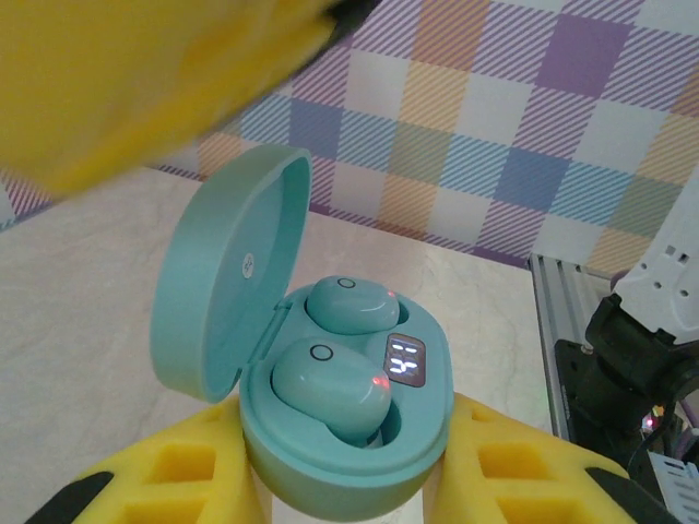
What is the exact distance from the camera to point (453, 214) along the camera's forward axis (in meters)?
0.717

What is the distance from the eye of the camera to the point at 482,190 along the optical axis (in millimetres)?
684

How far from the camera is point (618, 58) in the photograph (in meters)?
0.547

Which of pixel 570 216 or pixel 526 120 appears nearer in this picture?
pixel 526 120

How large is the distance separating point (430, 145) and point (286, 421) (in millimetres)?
656

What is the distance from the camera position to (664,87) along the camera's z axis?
549mm

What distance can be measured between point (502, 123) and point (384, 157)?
0.608 feet

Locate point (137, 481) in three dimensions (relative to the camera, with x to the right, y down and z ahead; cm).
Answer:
(-3.2, 3.4, 6.6)

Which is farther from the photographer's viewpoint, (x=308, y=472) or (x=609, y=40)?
(x=609, y=40)

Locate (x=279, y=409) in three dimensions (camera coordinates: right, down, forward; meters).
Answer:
(-0.011, 0.024, 0.070)

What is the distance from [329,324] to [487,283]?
57.2 cm

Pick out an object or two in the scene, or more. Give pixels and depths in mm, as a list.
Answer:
- teal charging case [347, 426]: 70 mm

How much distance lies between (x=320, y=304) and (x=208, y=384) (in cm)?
3.3

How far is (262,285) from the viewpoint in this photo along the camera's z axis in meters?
0.097

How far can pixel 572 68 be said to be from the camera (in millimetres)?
567

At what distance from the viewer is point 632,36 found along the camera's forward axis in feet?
1.745

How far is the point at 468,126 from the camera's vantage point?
642 millimetres

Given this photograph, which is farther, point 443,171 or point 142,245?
point 443,171
